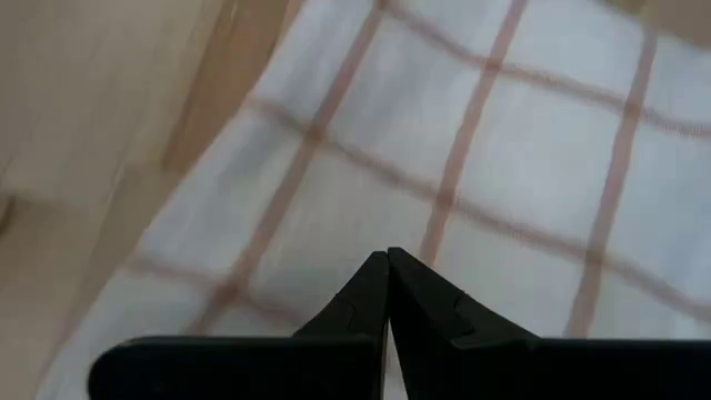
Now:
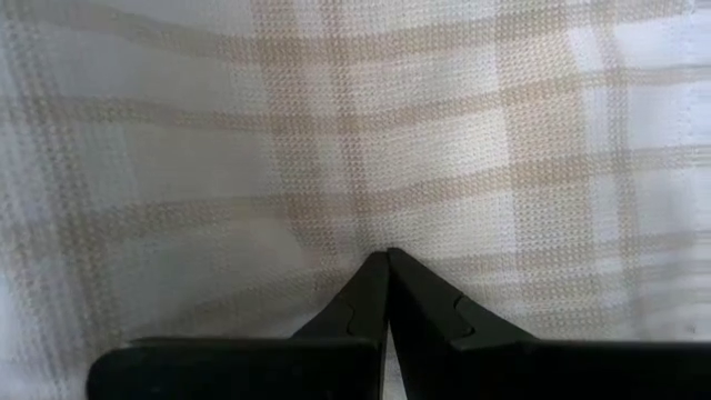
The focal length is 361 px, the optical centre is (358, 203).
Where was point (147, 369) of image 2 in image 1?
on the gripper
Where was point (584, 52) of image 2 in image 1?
out of view
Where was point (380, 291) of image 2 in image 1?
on the gripper
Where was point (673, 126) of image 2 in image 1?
out of view
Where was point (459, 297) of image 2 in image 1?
on the gripper
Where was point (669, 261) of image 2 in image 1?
out of view
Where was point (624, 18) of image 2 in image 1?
out of view
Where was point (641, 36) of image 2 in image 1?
out of view
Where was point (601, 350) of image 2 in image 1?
on the gripper
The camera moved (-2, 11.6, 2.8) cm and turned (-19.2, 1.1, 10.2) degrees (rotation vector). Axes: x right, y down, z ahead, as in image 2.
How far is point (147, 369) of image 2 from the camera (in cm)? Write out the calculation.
In image 1: it moves with the camera, so can't triangulate
Depth ≈ 3.4 cm
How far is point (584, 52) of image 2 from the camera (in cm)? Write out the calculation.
In image 1: out of view, so can't triangulate
Depth ≈ 10.6 cm
